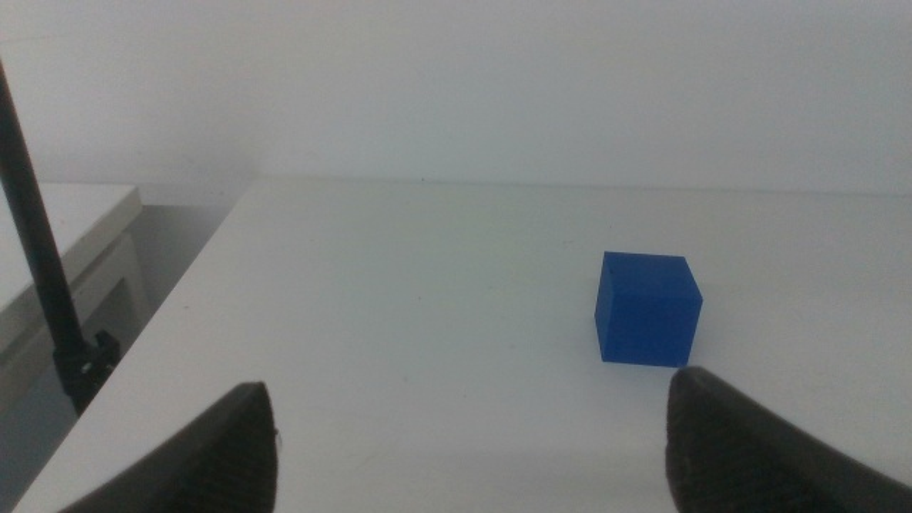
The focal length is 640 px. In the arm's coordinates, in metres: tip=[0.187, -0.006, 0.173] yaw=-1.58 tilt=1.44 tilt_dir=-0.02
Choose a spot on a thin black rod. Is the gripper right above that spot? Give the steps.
Thin black rod: at (50, 287)
Going straight down, the gripper lands: below the picture
Offset right in the picture ≈ -0.244 m
Offset up in the picture ≈ 0.252 m
Picture right, in the arm's axes = (cos(yaw), sin(yaw)) = (cos(-1.58), sin(-1.58)) = (-0.009, -1.000)
Picture up, in the arm's axes = (-sin(yaw), cos(yaw)) = (1.000, -0.009)
Move = offset right × picture right + offset up × picture up = -0.244 × (-0.009, -1.000) + 0.252 × (1.000, -0.009) = (0.254, 0.242) m
Target = tip + move = (0.187, -0.006) + (0.254, 0.242) = (0.441, 0.236) m
Length of the move = √(0.254² + 0.242²) = 0.351 m
Lined up (within 0.02 m)? 0.351 ≥ 0.02, so no
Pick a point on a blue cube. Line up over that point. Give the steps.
Blue cube: at (649, 309)
Going straight down, the gripper lands: below the picture
Offset right in the picture ≈ 0.112 m
Offset up in the picture ≈ 0.217 m
Picture right, in the arm's axes = (cos(yaw), sin(yaw)) = (cos(-1.58), sin(-1.58)) = (-0.009, -1.000)
Picture up, in the arm's axes = (-sin(yaw), cos(yaw)) = (1.000, -0.009)
Move = offset right × picture right + offset up × picture up = 0.112 × (-0.009, -1.000) + 0.217 × (1.000, -0.009) = (0.216, -0.114) m
Target = tip + move = (0.187, -0.006) + (0.216, -0.114) = (0.403, -0.120) m
Length of the move = √(0.216² + (-0.114)²) = 0.244 m
Lined up already (within 0.02 m)? 0.244 ≥ 0.02, so no
